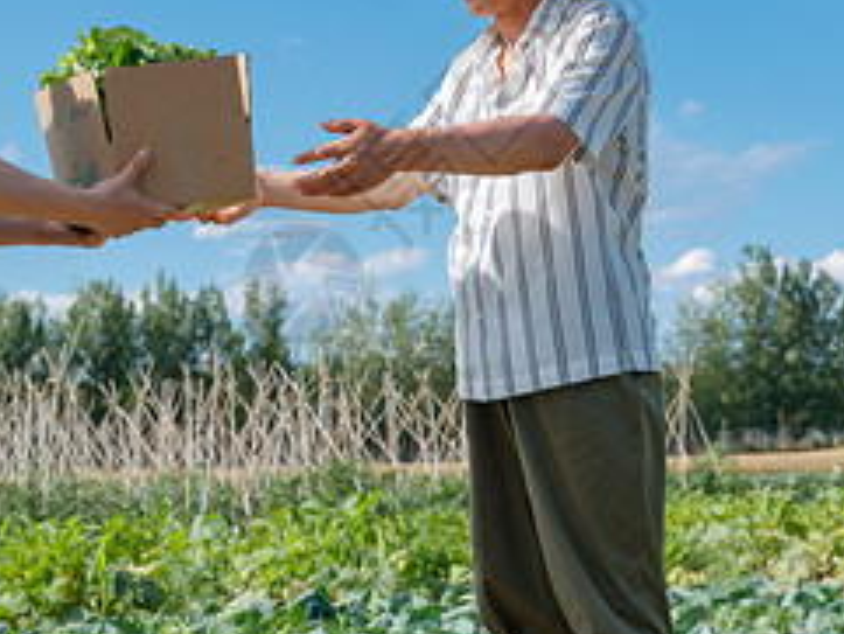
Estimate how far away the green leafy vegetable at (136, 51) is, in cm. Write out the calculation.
Endpoints: (39, 83), (216, 50)
Real size ≈ 32.5 cm
Apparent size = √((216 - 39)² + (83 - 50)²) = 180 px
Focal length ≈ 1550 px
Distance = focal length · real size / apparent size = 1550 · 32.5 / 180 = 279.9 cm
